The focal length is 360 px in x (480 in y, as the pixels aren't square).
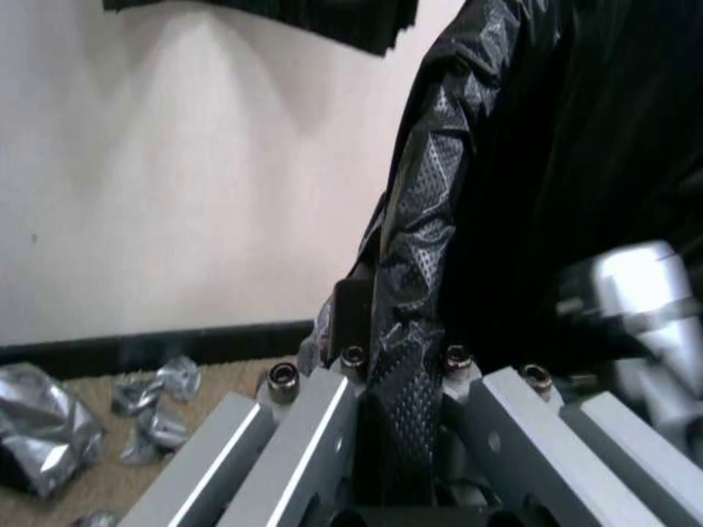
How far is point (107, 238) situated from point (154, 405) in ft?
0.579

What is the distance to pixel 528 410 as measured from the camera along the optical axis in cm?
7.9

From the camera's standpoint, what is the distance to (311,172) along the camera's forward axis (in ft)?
1.525

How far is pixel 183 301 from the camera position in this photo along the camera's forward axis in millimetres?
488

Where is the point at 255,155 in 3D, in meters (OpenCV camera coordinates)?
(-0.114, -0.097, 0.432)

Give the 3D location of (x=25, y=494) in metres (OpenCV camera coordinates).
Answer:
(-0.320, 0.172, 0.351)

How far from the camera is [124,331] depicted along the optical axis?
0.480m

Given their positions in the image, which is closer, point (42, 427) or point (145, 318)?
point (42, 427)

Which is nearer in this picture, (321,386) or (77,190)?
(321,386)

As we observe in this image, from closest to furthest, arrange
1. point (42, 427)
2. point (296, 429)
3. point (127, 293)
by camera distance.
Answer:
1. point (296, 429)
2. point (42, 427)
3. point (127, 293)

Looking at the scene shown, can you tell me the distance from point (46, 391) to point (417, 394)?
0.413 metres

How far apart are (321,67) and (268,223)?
0.164m

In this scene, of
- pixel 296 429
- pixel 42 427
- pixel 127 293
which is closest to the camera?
pixel 296 429

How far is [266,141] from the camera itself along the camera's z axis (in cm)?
42.9

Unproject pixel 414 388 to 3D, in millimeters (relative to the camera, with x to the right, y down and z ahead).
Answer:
(17, 25, 95)

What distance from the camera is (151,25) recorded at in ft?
1.126

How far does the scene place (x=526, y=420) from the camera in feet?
0.251

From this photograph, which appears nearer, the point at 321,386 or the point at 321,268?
the point at 321,386

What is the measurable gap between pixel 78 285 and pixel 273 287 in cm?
23.7

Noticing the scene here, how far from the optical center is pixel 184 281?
476mm

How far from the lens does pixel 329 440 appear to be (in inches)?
3.22

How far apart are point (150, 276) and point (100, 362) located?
122 millimetres

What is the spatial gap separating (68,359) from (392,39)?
1.626 feet
